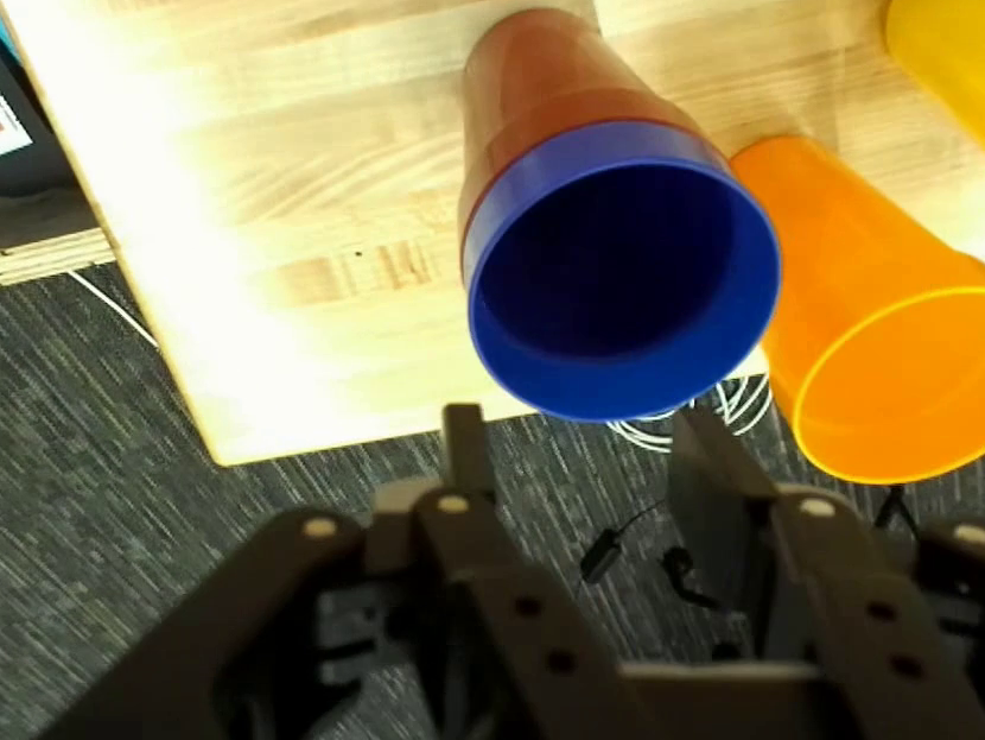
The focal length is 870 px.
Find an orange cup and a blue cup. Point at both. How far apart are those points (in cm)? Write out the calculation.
Orange cup: at (909, 347), depth ≈ 35.2 cm
Blue cup: at (620, 236), depth ≈ 32.8 cm
Offset in the image plane ≈ 12.9 cm
Depth offset = 35.2 - 32.8 = 2.4 cm
Distance = √(offset in the image plane² + depth offset²) = √(12.9² + 2.4²) = 13.1 cm
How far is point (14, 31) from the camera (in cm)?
36.8
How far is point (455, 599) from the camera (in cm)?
10.0
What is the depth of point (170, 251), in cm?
43.3
